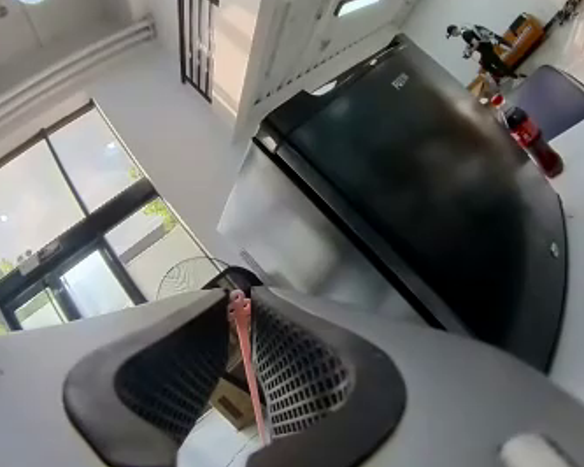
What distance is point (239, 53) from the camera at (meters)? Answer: 1.93 m
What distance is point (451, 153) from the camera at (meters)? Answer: 0.30 m
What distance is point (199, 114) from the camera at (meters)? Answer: 3.12 m
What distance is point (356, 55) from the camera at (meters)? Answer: 3.98 m
